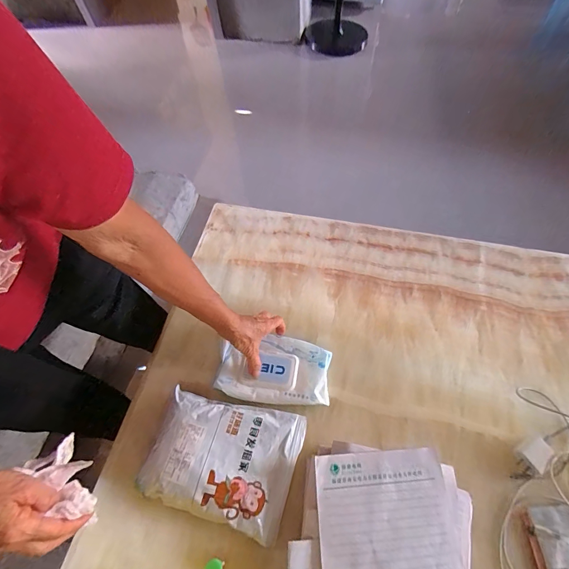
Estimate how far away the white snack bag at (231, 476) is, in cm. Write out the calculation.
Edge pixels: (157, 435), (289, 491)
Physical size ≈ 22.1 cm
Size in pixels = sqrt((289 - 157)^2 + (491 - 435)^2) = 143 px
Focal length ≈ 310 px
Distance = focal length * physical size / size in pixels = 310 * 22.1 / 143 = 47.9 cm
